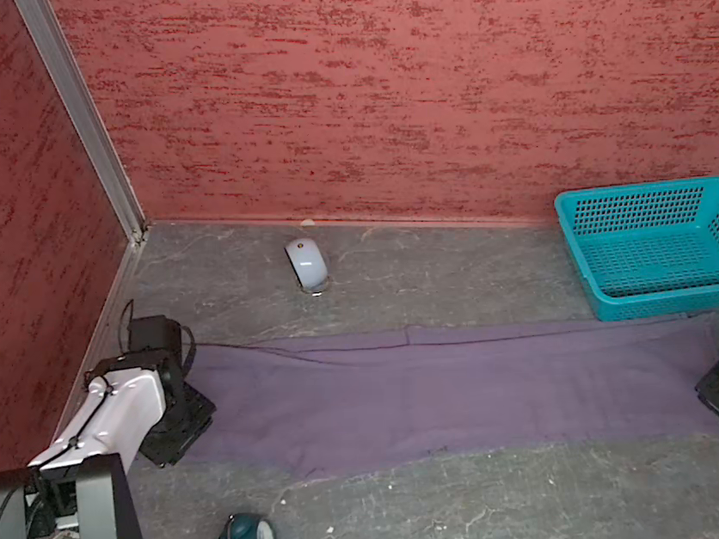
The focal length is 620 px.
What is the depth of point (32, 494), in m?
0.475
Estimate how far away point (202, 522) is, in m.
0.869
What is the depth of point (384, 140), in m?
1.107
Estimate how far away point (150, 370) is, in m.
0.642
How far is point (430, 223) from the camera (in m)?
1.252
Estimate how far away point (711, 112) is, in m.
1.072
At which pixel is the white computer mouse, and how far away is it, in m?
(304, 254), 1.071 m
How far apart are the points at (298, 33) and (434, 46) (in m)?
0.211
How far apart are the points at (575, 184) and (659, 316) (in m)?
0.295
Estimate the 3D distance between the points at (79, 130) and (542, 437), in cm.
92.2
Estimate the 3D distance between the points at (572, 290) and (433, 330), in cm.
27.2
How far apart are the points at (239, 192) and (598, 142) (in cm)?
68.6
